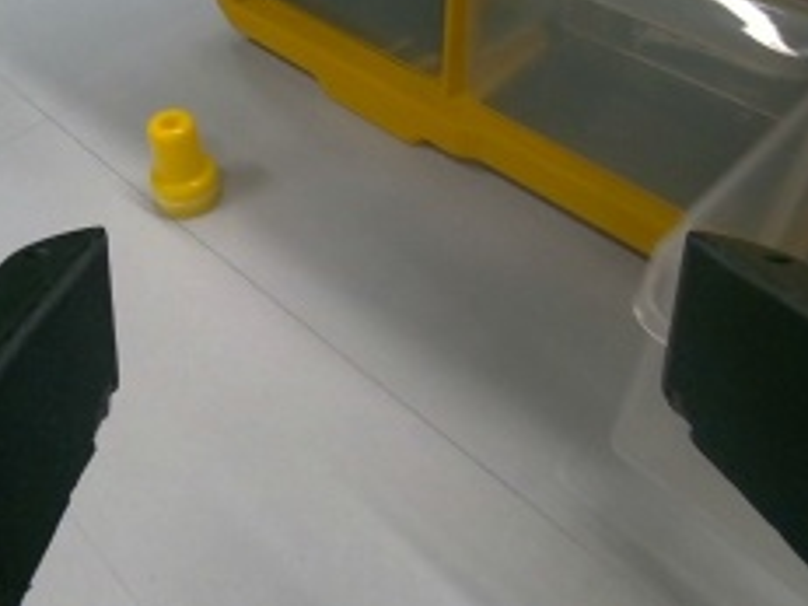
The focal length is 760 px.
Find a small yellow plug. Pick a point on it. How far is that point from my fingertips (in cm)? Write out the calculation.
Where the fingertips would meet: at (380, 281), depth ~ 11.2 cm
Small yellow plug: at (183, 173), depth ~ 28.2 cm
Forward = object depth - fingertip depth = 28.2 - 11.2 = 17.0 cm
Right of the fingertips ~ -5.9 cm
Down from the fingertips ~ -3.0 cm
Distance = sqrt(forward**2 + right**2 + down**2) = sqrt(17.0**2 + (-5.9)**2 + (-3.0)**2) = 18.2 cm
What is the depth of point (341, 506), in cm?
21.4
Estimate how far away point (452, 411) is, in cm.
23.1
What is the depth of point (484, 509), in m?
0.210
